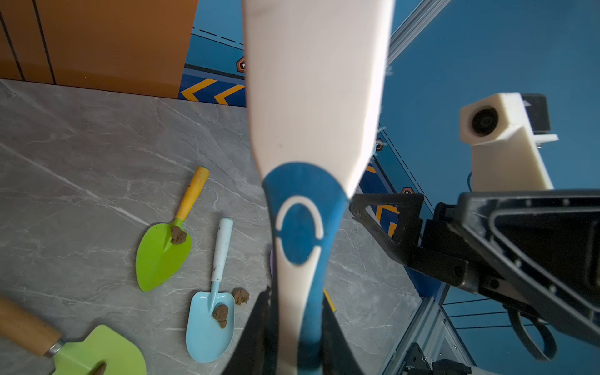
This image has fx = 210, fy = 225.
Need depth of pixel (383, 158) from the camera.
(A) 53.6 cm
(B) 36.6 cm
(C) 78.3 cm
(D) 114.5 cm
C
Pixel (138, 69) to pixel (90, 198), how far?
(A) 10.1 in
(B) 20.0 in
A
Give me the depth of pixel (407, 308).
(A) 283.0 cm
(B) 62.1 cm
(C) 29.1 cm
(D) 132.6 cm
B
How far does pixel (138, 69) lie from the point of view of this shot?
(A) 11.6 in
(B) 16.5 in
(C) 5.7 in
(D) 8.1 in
B
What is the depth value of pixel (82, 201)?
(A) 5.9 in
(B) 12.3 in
B
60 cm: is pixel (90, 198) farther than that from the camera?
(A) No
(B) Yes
A
